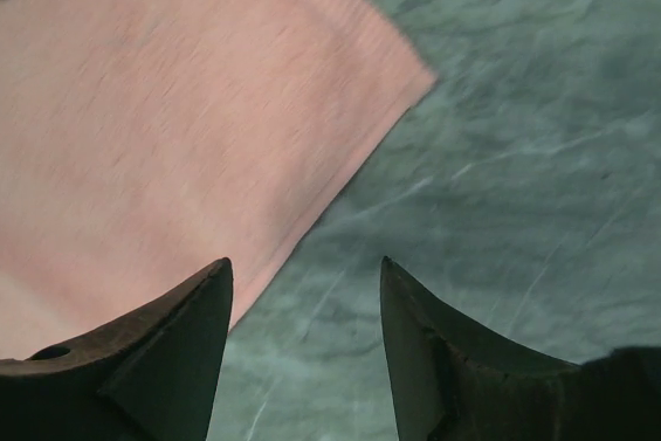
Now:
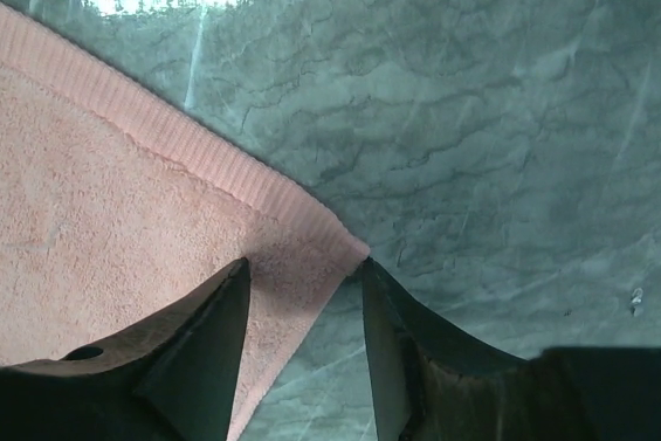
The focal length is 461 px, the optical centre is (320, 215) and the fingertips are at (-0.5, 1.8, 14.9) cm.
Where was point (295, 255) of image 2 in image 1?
[364, 81]
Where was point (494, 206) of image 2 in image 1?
[553, 54]
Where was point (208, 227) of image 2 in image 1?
[292, 37]
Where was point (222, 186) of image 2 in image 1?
out of view
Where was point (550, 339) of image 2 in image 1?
[586, 203]
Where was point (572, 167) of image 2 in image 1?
[630, 22]
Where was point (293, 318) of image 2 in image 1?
[347, 152]
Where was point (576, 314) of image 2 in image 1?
[613, 178]
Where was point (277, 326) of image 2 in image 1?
[333, 159]
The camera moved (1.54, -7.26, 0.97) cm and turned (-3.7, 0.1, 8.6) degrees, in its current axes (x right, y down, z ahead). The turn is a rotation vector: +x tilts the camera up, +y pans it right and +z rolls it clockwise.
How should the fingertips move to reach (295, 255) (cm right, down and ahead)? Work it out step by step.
Same point in image 1: (364, 81)
Lens distortion: small
Corrected for the turn = (364, 81) rotated by (3.7, -0.1, -8.6) degrees = (341, 43)
Disparity in y = 43 − 255 = -212 px
Pixels from centre = 43 − 215 = -172 px
Depth = (focal length × move down − pixels from centre × move ahead) / disparity = (461 × (-7.26) − (-172) × 0.97) / (-212) = (-3346.86 − (-166.84)) / (-212) = -3180.02 / (-212) = 15.0 cm
Right of the camera = (x − centre x) × depth / focal length = (295 − 320) × 15.0 / 461 = -0.8 cm
Down from the camera = (y − centre y) × depth / focal length = (255 − 215) × 15.0 / 461 = 1.3 cm
From the fingertips = (right, down, depth) − fingertips = (-0.8, 1.3, 15.0) − (-0.5, 1.8, 14.9) = (-0.3, -0.5, 0.1) cm
Between the fingers? yes
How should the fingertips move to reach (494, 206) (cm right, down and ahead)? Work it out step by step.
Same point in image 1: (553, 54)
Lens distortion: small
Corrected for the turn = (553, 54) rotated by (3.7, -0.1, -8.6) degrees = (529, -14)
Disparity in y = -14 − 206 = -220 px
Pixels from centre = -14 − 215 = -229 px
Depth = (focal length × move down − pixels from centre × move ahead) / disparity = (461 × (-7.26) − (-229) × 0.97) / (-220) = (-3346.86 − (-222.13)) / (-220) = -3124.73 / (-220) = 14.2 cm
Right of the camera = (x − centre x) × depth / focal length = (494 − 320) × 14.2 / 461 = 5.4 cm
Down from the camera = (y − centre y) × depth / focal length = (206 − 215) × 14.2 / 461 = -0.3 cm
From the fingertips = (right, down, depth) − fingertips = (5.4, -0.3, 14.2) − (-0.5, 1.8, 14.9) = (5.9, -2.1, -0.7) cm
Between the fingers? no
